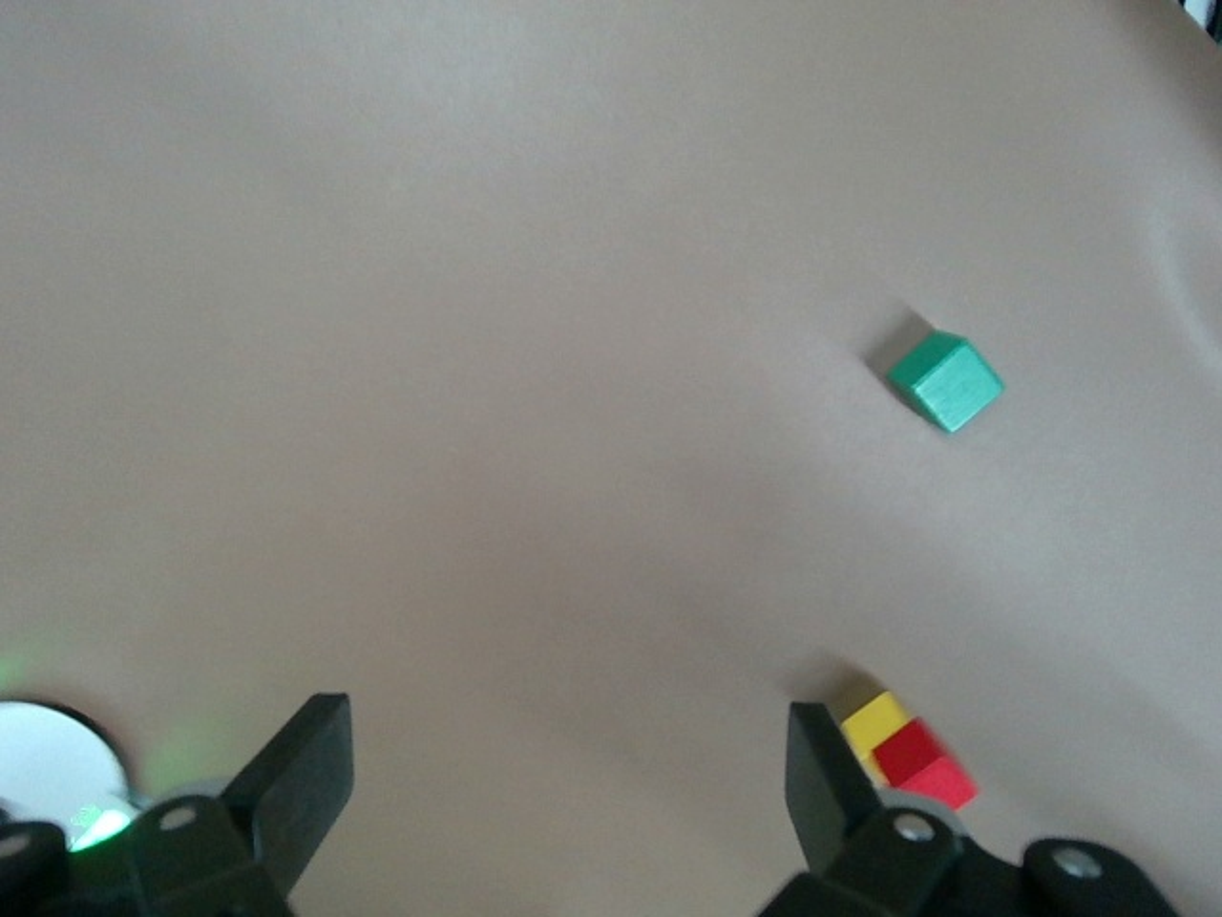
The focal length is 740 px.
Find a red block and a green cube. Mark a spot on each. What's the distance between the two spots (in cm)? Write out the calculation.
Red block: at (913, 763), depth ≈ 56.3 cm
Green cube: at (948, 383), depth ≈ 50.6 cm
Difference across the image ≈ 28.5 cm
Depth difference = 56.3 − 50.6 = 5.7 cm
Total distance = √(difference across the image² + depth difference²) = √(28.5² + 5.7²) = 29.1 cm
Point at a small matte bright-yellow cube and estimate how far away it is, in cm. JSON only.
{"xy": [881, 717], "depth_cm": 62.5}
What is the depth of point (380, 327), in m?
0.537
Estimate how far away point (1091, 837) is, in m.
0.691
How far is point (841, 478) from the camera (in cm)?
58.0
